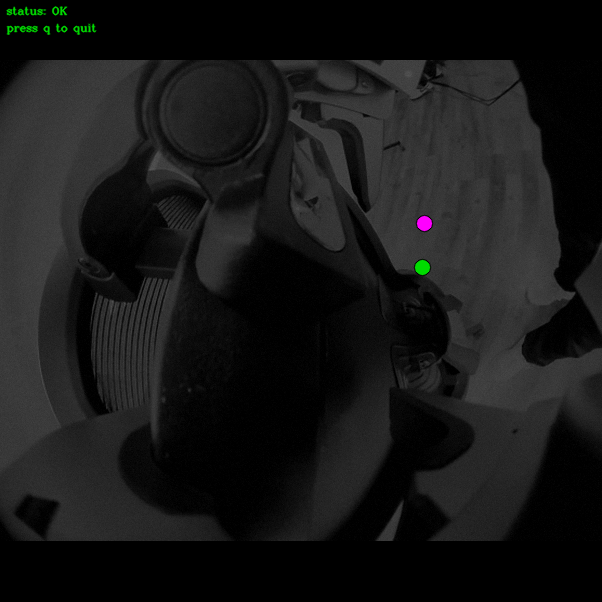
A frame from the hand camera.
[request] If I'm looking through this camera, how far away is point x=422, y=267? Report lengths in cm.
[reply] 82.8 cm
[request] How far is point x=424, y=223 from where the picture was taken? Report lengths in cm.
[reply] 83.9 cm
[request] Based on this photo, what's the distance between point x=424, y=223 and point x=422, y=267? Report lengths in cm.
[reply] 30.6 cm
